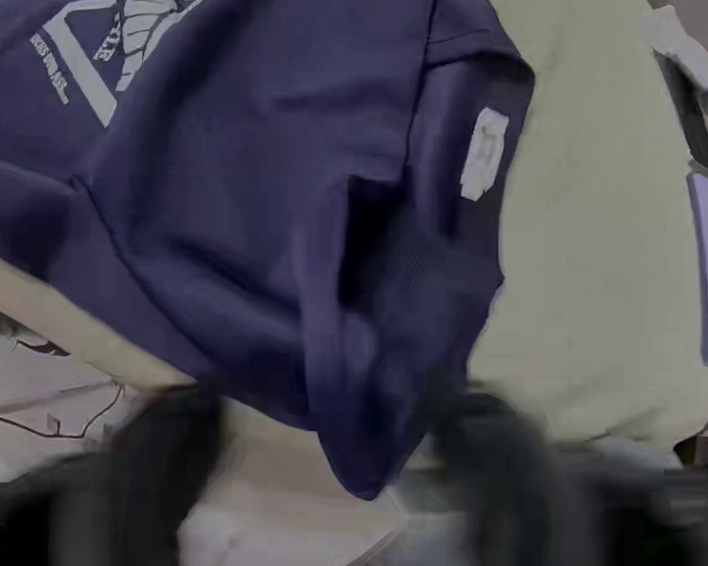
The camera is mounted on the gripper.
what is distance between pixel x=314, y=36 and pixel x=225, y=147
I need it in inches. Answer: about 3.5 inches
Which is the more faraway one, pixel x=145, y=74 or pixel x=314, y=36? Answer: pixel x=314, y=36
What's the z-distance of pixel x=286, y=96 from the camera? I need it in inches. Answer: about 6.5 inches
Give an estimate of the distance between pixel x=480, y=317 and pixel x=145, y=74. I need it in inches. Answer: about 8.7 inches
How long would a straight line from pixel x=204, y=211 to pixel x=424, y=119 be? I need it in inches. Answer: about 4.9 inches
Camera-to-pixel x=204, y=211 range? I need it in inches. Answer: about 6.2 inches
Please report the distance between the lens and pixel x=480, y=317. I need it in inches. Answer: about 6.9 inches
